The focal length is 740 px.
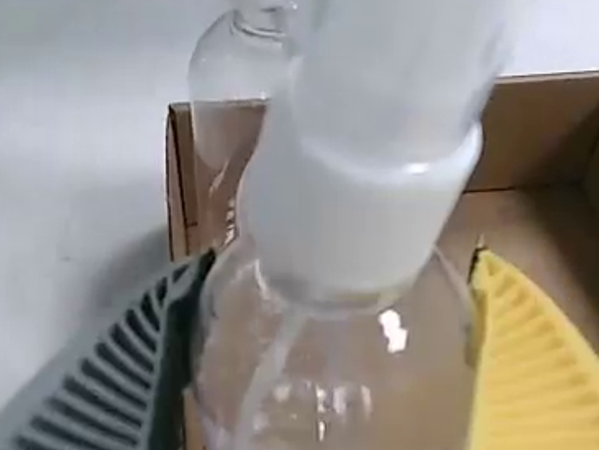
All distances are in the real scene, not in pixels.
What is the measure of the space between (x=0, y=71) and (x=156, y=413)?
0.325m

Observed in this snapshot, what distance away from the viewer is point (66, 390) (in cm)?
9.7

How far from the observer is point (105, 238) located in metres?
0.288

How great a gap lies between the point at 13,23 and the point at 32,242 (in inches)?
7.04

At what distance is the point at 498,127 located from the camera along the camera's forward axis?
11.24 inches

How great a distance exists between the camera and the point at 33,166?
0.320 m

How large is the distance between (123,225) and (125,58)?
0.127m

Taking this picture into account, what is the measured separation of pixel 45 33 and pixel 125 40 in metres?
0.046

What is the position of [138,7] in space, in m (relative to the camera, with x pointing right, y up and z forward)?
(-0.093, 0.126, 0.422)

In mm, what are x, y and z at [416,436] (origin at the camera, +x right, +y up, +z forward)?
(16, -28, 103)

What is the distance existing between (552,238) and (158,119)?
182 millimetres

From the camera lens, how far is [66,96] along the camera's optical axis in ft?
1.177

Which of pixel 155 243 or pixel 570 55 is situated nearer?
pixel 155 243

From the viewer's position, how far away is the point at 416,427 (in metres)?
0.103

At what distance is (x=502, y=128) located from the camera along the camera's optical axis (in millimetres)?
286

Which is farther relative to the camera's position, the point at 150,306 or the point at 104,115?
the point at 104,115

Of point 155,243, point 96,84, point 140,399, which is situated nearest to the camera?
point 140,399

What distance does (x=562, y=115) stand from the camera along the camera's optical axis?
11.13 inches

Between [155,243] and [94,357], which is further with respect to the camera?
[155,243]

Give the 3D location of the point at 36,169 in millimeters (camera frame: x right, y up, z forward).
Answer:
(-113, 24, 318)

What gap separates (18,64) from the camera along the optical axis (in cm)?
37.8

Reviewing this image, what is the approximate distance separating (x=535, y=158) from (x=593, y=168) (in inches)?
0.93

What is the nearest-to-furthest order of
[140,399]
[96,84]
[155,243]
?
[140,399] → [155,243] → [96,84]
